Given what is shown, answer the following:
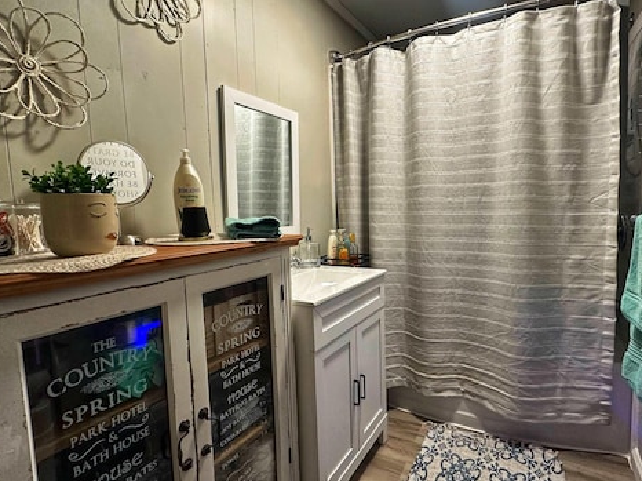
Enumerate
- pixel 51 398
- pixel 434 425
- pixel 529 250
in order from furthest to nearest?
pixel 434 425
pixel 529 250
pixel 51 398

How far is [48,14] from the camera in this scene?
1.02 m

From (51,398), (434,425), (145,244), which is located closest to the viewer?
(51,398)

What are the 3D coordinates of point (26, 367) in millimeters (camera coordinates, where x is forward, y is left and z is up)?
(687, 507, -221)

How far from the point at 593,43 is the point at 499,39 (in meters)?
0.38

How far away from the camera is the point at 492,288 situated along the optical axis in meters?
1.67

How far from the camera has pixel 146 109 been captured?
1228mm

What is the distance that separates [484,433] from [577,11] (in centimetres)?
201

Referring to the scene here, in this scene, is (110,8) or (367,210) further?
(367,210)

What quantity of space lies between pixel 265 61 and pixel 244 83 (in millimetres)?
190

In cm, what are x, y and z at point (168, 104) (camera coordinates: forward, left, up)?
(129, 51, 46)

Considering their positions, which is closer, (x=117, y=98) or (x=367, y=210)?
(x=117, y=98)

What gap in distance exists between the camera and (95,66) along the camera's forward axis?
111 centimetres

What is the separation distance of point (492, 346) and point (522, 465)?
0.52m

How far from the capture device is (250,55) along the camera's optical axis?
1589 mm

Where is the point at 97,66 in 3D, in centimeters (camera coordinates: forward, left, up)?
(111, 63, 50)

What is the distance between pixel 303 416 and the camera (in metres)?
1.29

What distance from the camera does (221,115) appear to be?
4.80ft

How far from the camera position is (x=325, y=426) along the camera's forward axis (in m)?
1.32

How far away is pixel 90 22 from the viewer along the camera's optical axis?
110cm

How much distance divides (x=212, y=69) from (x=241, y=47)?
20 cm

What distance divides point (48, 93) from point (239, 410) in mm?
1012

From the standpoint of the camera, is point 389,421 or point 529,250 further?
point 389,421
